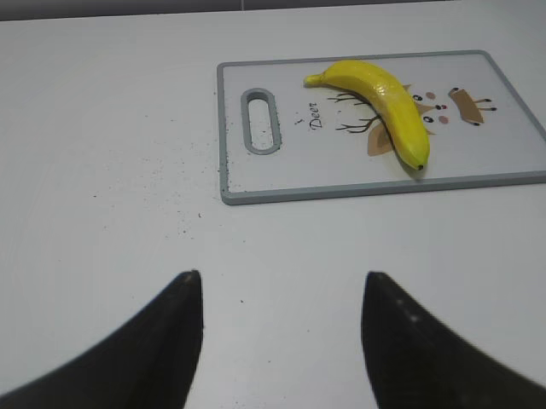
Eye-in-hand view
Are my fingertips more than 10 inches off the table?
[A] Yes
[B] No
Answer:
B
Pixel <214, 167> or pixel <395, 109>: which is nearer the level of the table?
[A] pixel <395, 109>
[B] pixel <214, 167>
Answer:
B
